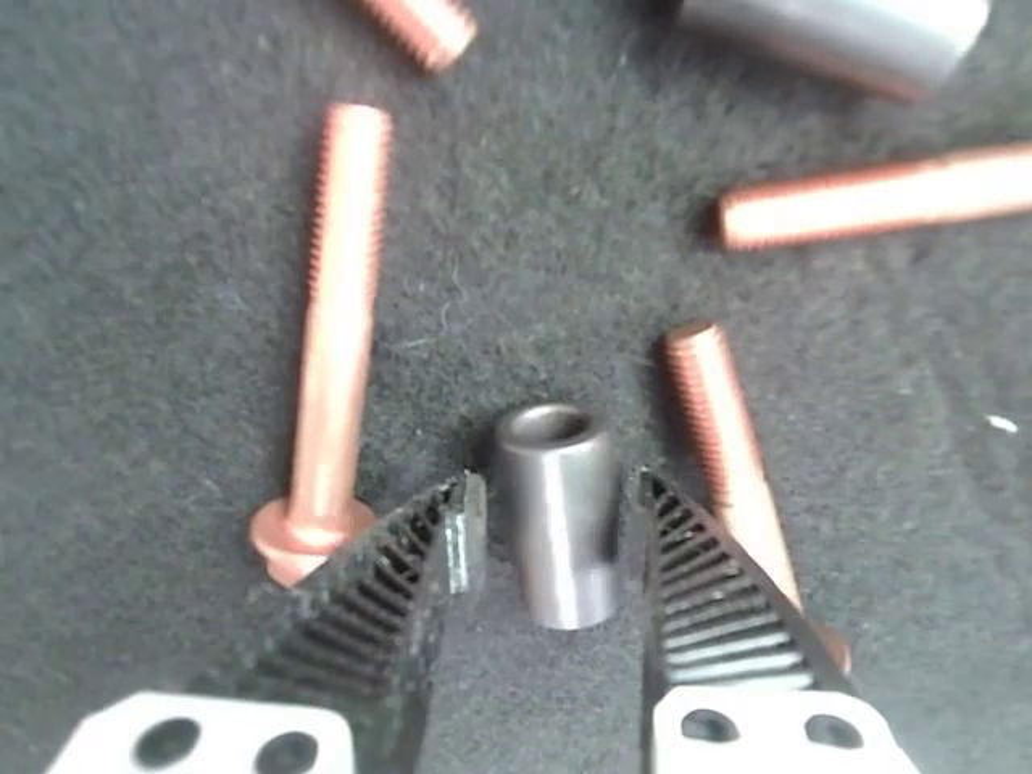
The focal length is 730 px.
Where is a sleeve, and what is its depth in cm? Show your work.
Pixel: (557, 550)
Opposite edges: (545, 405), (589, 626)
Apparent span = √((589 - 545)² + (626 - 405)²) = 225 px
Real span ≈ 3.9 cm
Distance from the camera = focal length · real span / apparent span = 730 · 3.9 / 225 = 12.7 cm
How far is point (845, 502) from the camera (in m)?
0.15
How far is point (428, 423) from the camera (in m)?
0.14
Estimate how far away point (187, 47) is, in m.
0.11
